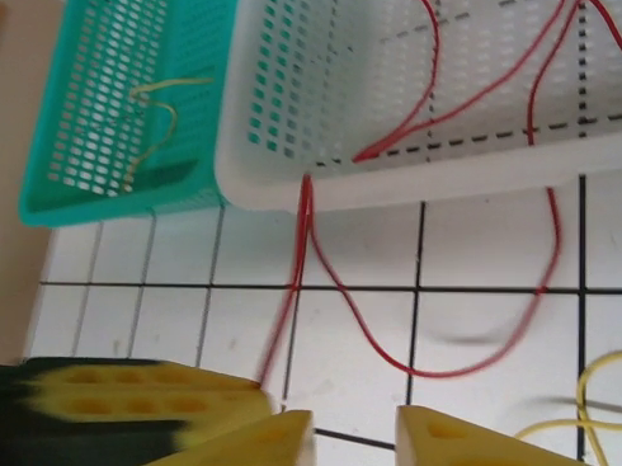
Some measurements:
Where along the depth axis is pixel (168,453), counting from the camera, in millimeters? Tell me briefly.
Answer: The z-distance from the camera to pixel (168,453) is 116 millimetres.
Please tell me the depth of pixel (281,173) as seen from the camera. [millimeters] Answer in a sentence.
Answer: The distance between the camera and pixel (281,173) comes out to 326 millimetres.
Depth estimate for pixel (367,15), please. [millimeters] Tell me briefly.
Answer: The image puts pixel (367,15) at a depth of 404 millimetres.
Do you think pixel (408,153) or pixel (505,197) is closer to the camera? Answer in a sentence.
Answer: Checking pixel (408,153) against pixel (505,197), the one with less depth is pixel (505,197).
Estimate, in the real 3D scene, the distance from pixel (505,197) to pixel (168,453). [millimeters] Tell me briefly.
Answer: Pixel (505,197) and pixel (168,453) sit about 254 millimetres from each other.
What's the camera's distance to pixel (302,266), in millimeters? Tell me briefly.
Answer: The depth of pixel (302,266) is 385 millimetres.
